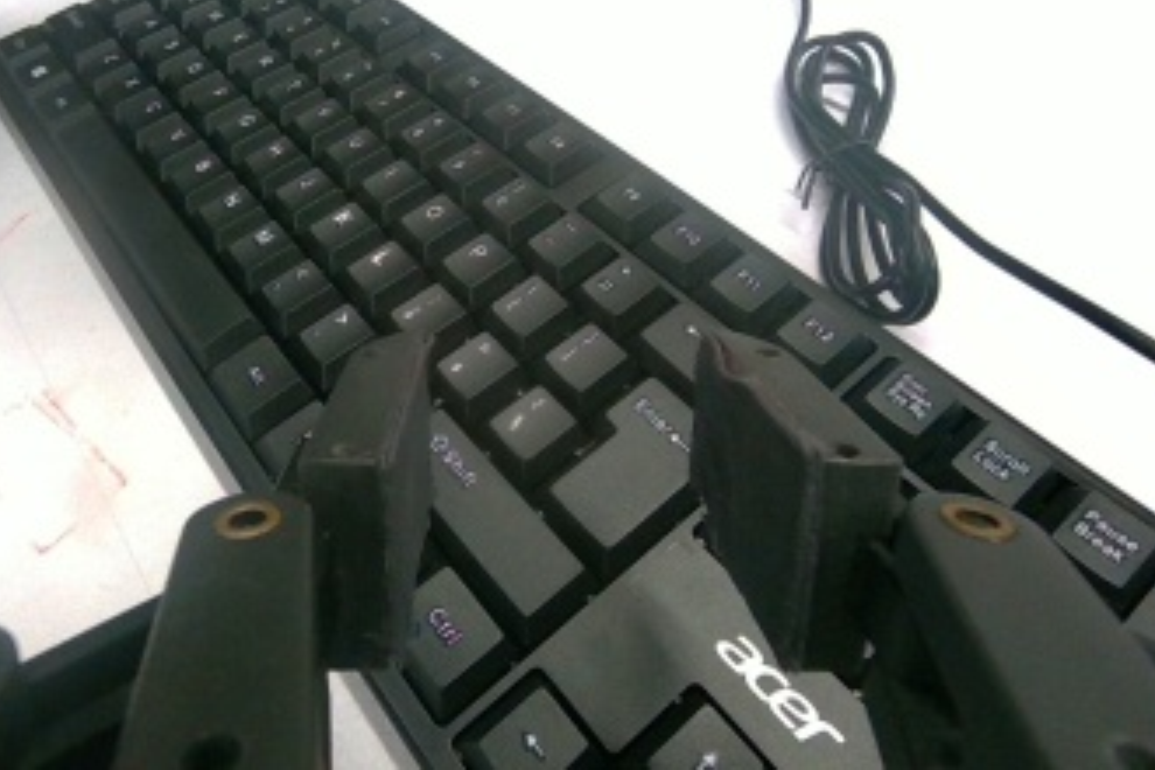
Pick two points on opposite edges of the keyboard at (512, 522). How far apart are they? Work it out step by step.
Physical size ≈ 12.8 cm
Opposite edges: (386, 707), (719, 222)
Size in the image = sqrt((719 - 386)^2 + (707 - 222)^2) = 588 px
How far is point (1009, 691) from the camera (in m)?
0.050
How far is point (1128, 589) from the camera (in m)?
0.128
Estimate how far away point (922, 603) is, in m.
0.062
